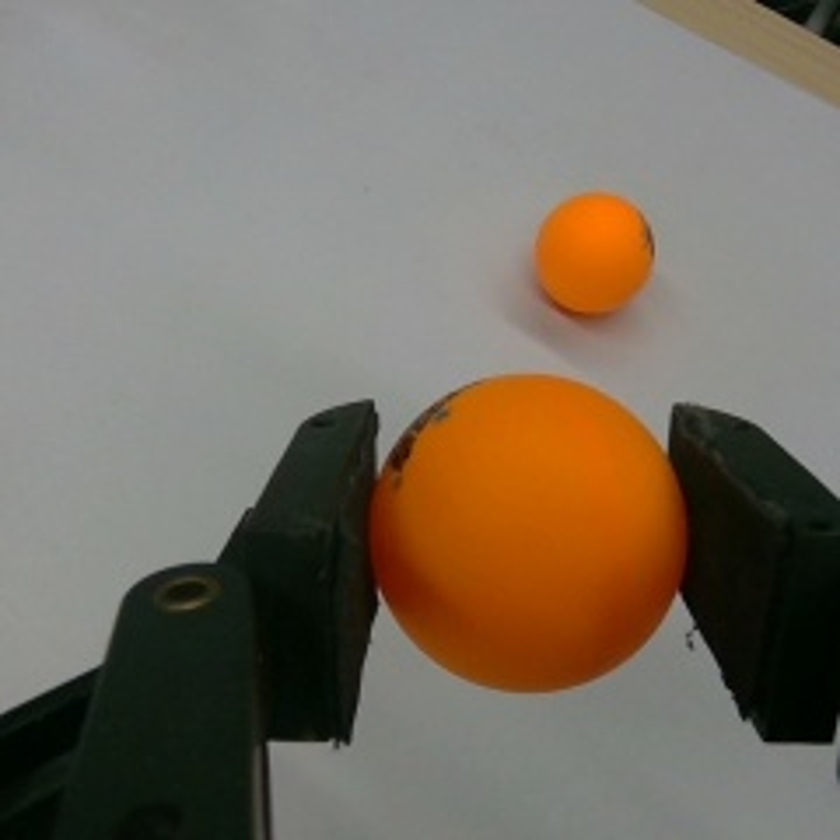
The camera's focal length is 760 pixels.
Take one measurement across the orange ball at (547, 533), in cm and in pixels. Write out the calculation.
Real span: about 3.4 cm
Opposite edges: (372, 533), (684, 533)
Apparent span = 684 - 372 = 312 px
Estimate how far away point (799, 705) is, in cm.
7.4
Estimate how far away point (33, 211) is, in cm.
26.0
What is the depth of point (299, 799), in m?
0.183
